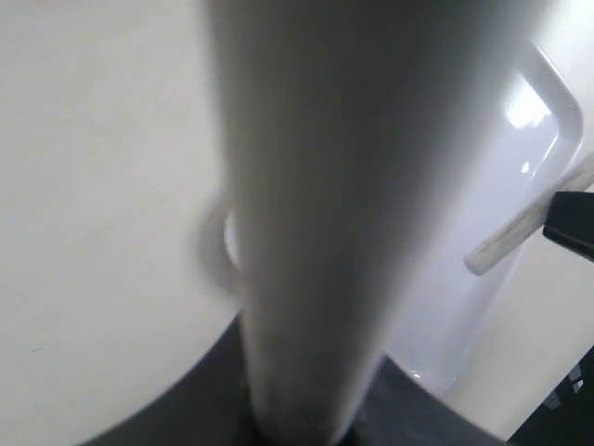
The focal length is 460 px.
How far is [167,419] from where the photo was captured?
6.4 cm

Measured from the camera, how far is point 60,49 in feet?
0.732

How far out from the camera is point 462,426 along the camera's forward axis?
0.208 feet

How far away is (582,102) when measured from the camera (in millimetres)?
369

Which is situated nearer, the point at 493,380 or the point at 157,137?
the point at 157,137

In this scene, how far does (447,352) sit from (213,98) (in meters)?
0.227

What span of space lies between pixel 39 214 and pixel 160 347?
89 mm

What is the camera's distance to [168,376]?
242 mm

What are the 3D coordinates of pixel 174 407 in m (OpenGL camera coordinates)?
(-0.018, -0.030, -0.067)

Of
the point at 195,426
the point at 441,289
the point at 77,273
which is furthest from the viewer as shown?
the point at 441,289

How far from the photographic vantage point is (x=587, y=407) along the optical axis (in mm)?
371

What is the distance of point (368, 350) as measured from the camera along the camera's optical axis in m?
0.086

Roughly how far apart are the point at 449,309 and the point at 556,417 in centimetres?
13.9

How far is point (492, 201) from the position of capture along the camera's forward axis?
1.093 ft

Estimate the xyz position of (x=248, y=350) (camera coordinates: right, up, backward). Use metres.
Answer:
(-0.009, -0.028, -0.086)

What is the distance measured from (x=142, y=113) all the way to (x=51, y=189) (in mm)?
57

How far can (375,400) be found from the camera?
70mm

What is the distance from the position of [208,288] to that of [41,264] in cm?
8.1

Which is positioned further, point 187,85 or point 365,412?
point 187,85

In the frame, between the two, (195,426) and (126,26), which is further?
(126,26)

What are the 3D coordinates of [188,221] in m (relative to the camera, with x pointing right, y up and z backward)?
(-0.057, -0.010, -0.247)

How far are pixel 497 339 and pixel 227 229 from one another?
0.219 metres

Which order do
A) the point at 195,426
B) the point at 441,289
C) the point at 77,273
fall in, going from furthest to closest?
the point at 441,289 > the point at 77,273 > the point at 195,426
